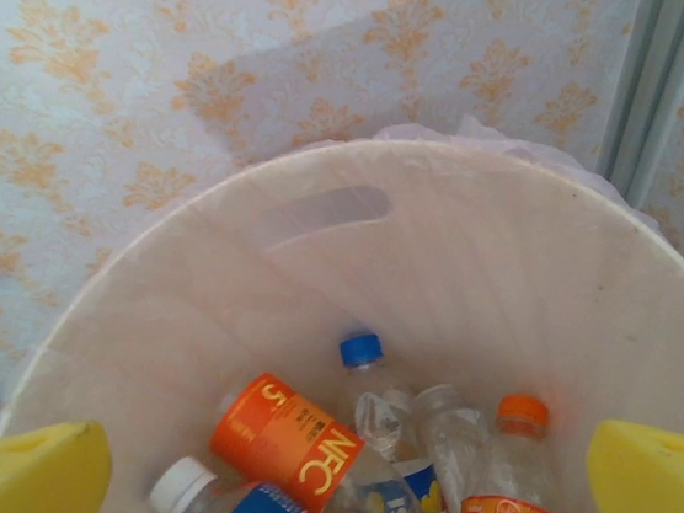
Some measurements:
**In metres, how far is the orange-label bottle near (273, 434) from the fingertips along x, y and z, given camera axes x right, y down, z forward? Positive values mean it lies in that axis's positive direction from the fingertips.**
-0.040, 0.061, 0.173

